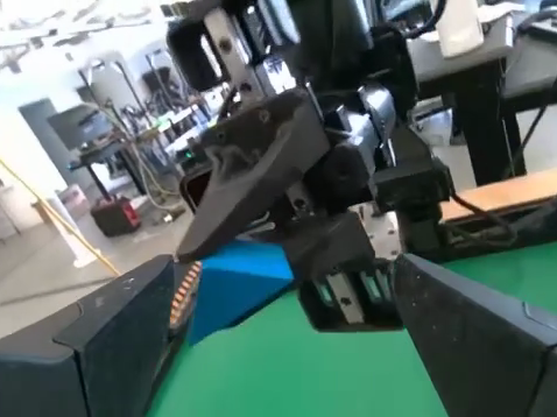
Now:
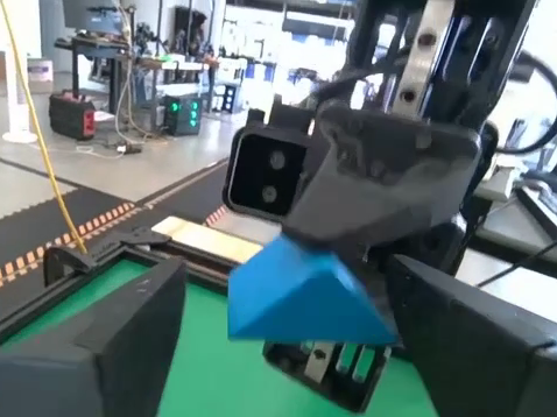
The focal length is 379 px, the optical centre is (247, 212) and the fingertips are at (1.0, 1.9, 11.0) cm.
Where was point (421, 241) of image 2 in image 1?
[336, 172]
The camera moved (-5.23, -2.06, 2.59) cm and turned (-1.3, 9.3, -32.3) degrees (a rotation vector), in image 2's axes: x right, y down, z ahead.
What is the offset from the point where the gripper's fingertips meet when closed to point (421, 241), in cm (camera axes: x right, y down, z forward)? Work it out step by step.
Same point in image 1: (336, 172)
Lens distortion: small
With the camera's turn undone = (336, 172) rotated by (1.3, -9.3, 32.3) degrees = (286, 201)
Disparity in x = 286 - 421 = -135 px
Pixels from centre = 286 - 247 = 39 px
Depth = (focal length * move right - pixels from centre * move ahead) / disparity = (379 * (-5.23) - 39 * 2.59) / (-135) = (-1982.17 - 101.01) / (-135) = -2083.18 / (-135) = 15.4 cm
Right of the camera = (x - centre x) * depth / focal length = (421 - 247) * 15.4 / 379 = 7.1 cm
Down from the camera = (y - centre y) * depth / focal length = (241 - 212) * 15.4 / 379 = 1.2 cm
From the fingertips = (right, down, depth) - fingertips = (7.1, 1.2, 15.4) - (1.0, 1.9, 11.0) = (6.1, -0.7, 4.4) cm
Would closing now pinch that exact spot? no
